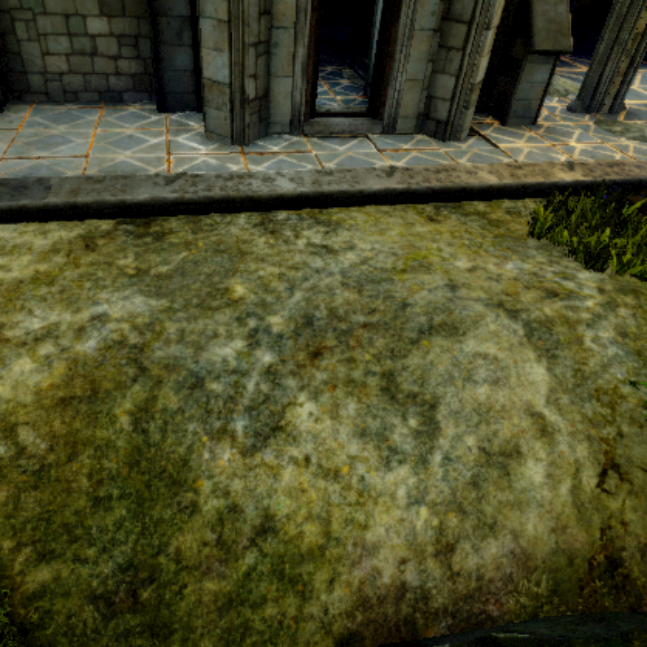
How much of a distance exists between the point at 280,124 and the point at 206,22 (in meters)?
1.86

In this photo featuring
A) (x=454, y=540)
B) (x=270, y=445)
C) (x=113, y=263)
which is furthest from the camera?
(x=113, y=263)

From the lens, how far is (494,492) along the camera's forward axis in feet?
12.1

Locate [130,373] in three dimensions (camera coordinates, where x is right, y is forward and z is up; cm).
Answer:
(-166, 424, -42)

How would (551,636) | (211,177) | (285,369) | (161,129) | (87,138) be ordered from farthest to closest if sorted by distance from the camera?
(161,129) → (87,138) → (211,177) → (285,369) → (551,636)

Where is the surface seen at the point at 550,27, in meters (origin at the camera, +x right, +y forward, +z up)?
(3.80, 8.17, 5.01)

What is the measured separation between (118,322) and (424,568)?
3.31 meters

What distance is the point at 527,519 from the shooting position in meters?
3.61

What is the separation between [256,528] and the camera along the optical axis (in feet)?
12.6

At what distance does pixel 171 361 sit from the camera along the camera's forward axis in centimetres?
435

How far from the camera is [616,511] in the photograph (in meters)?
3.59

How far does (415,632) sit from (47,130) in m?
8.04

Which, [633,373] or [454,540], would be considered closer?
[454,540]

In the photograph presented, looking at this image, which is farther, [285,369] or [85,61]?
[85,61]

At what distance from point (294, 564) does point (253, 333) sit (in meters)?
1.93

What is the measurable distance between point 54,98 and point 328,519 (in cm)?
858

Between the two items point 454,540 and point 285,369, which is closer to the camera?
point 454,540

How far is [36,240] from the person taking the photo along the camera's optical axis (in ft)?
17.9

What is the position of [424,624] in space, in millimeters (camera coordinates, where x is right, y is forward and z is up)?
(703, 3625, -2092)

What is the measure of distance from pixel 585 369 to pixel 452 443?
4.31 feet

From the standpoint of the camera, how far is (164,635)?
12.1 feet

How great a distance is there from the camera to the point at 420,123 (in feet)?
28.0

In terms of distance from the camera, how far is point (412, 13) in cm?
725
